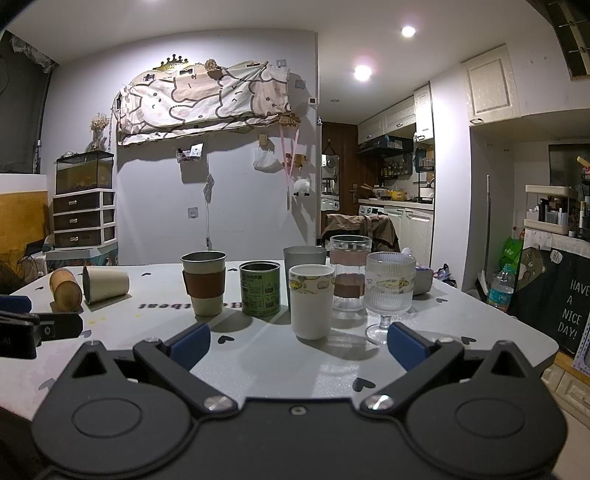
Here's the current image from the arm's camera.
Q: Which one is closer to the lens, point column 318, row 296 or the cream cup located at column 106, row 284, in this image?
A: point column 318, row 296
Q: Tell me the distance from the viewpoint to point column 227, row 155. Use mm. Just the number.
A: 1311
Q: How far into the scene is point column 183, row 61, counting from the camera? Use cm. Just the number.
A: 113.0
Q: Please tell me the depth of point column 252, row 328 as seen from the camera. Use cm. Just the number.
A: 42.1
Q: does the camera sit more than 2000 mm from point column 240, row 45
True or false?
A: false
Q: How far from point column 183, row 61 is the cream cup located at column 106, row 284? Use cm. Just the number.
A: 133.8
